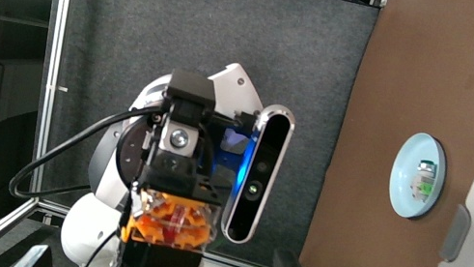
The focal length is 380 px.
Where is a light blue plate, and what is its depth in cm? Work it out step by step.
Position in the image: (419, 148)
Edge pixels: (407, 216), (427, 135)
Size in the image = sqrt((427 - 407)^2 + (216 - 135)^2) = 83 px
True size ≈ 17.9 cm
Depth = focal length * true size / size in the image = 380 * 17.9 / 83 = 82.0 cm
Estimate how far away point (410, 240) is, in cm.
77.6
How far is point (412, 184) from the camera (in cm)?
80.6
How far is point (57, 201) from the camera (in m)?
1.677
